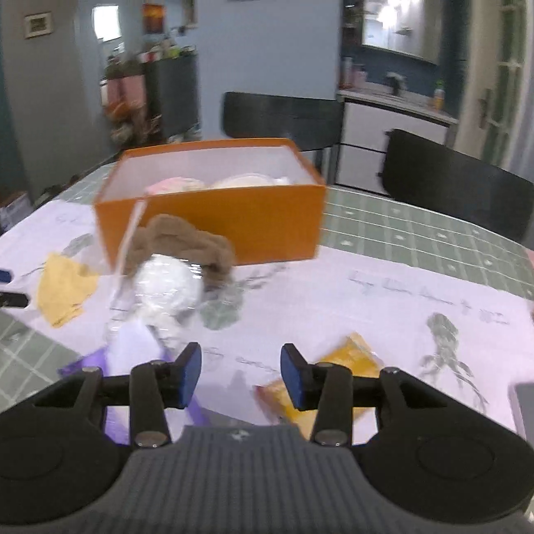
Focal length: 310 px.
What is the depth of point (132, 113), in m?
2.470
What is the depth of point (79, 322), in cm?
34.7
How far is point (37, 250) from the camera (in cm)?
46.4
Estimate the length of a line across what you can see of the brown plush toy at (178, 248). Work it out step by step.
Real span ≈ 12.4 cm
Opposite edges: (131, 243), (234, 256)
Span in the image = √((234 - 131)² + (256 - 243)²) = 104 px
